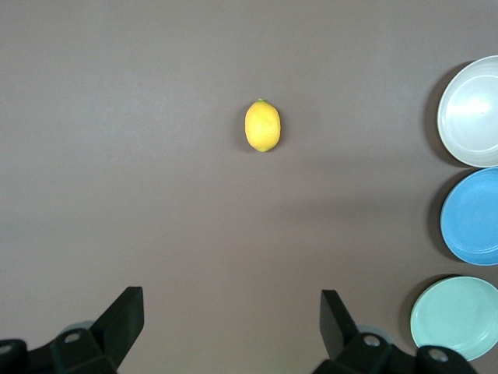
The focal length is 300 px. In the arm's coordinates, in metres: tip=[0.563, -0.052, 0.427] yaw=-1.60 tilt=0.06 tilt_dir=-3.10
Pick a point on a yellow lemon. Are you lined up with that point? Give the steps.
Yellow lemon: at (262, 125)
Spot straight below the gripper: (245, 189)
Offset right in the picture ≈ 0.034 m
Offset up in the picture ≈ 0.118 m
Picture right, in the arm's axes = (cos(yaw), sin(yaw)) = (cos(-1.60), sin(-1.60)) = (-0.029, -1.000)
Picture up, in the arm's axes = (-sin(yaw), cos(yaw)) = (1.000, -0.029)
Move = offset right · picture right + offset up · picture up = 0.034 · (-0.029, -1.000) + 0.118 · (1.000, -0.029) = (0.117, -0.037) m
Goal = tip + move = (0.563, -0.052) + (0.117, -0.037) = (0.680, -0.089) m
Distance to move = √(0.117² + (-0.037)²) = 0.123 m
Lined up (within 0.02 m)? 0.123 ≥ 0.02, so no
